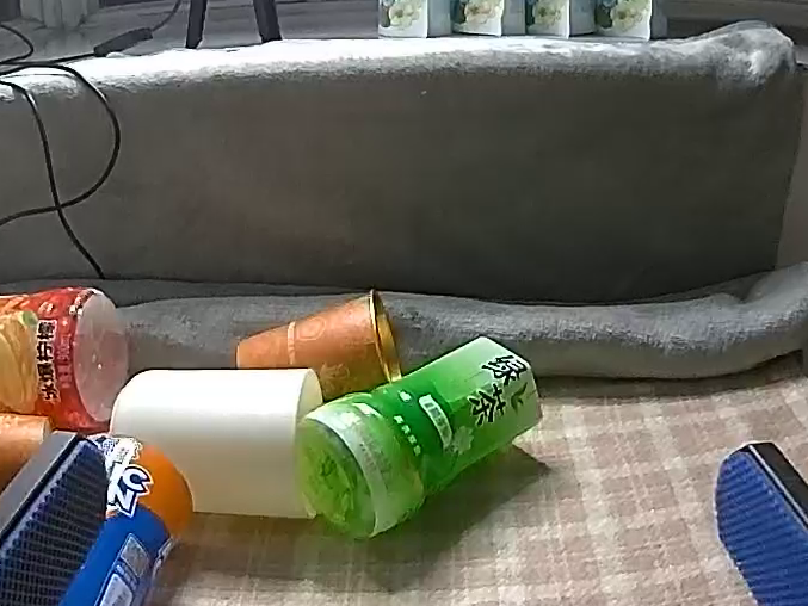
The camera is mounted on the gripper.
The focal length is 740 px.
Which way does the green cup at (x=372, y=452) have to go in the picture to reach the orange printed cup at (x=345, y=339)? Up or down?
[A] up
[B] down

A

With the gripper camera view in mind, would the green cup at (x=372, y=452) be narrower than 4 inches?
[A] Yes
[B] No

A

